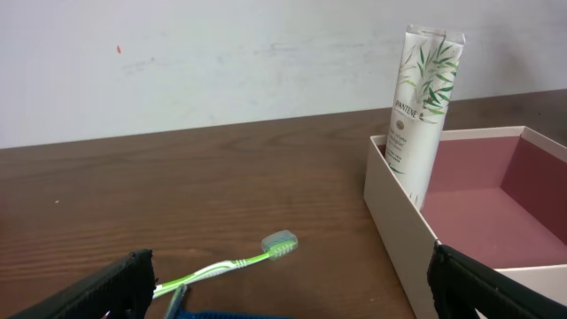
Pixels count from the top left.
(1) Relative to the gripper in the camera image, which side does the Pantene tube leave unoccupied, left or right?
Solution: left
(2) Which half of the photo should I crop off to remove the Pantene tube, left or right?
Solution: right
